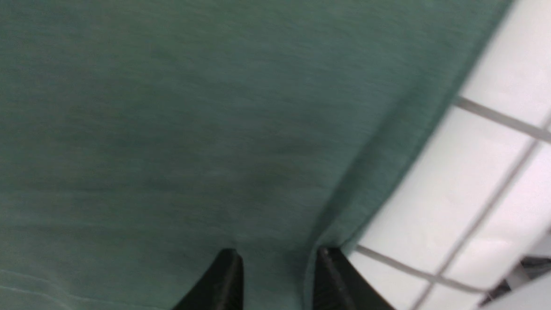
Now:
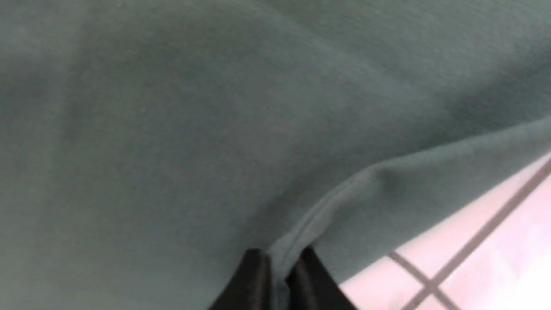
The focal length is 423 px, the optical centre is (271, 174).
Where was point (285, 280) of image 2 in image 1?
moved
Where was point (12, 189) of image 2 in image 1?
out of view
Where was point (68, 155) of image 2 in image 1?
out of view
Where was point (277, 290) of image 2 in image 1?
moved
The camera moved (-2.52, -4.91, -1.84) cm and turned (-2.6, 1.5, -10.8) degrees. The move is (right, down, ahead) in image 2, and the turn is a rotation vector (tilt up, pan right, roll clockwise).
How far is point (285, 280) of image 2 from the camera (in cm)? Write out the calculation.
Same point in image 1: it moved, so can't triangulate
Depth by eye ≈ 10.5 cm
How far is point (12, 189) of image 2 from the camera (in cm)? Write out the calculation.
Same point in image 1: out of view, so can't triangulate
Depth by eye ≈ 10.7 cm
